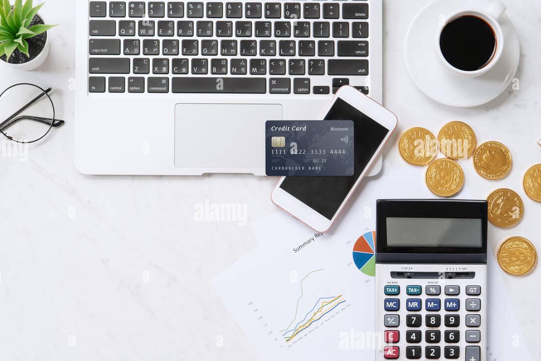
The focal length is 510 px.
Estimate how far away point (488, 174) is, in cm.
50.4
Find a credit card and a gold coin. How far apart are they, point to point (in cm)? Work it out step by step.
Credit card: pixel (309, 147), depth ≈ 49.5 cm
Gold coin: pixel (457, 140), depth ≈ 50.3 cm
Offset across the image ≈ 14.8 cm
Depth offset = 50.3 - 49.5 = 0.8 cm
Distance = sqrt(offset across the image^2 + depth offset^2) = sqrt(14.8^2 + 0.8^2) = 14.8 cm
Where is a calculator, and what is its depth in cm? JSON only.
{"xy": [431, 291], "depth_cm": 48.0}
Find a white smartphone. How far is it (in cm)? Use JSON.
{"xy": [338, 189], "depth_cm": 49.5}
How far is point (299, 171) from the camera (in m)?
0.495
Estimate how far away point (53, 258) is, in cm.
50.7
